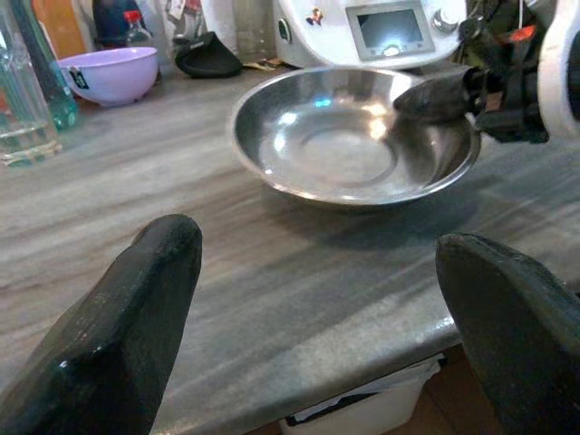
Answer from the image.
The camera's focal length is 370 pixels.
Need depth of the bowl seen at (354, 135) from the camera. Roughly 0.292 m.
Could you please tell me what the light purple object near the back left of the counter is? A bowl
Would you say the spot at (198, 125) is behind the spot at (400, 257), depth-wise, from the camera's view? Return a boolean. True
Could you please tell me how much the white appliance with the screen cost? I can't tell from the photo
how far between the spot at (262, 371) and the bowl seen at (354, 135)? I get 0.201 m.
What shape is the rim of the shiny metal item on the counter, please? Round
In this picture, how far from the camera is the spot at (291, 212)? 0.240 m from the camera.
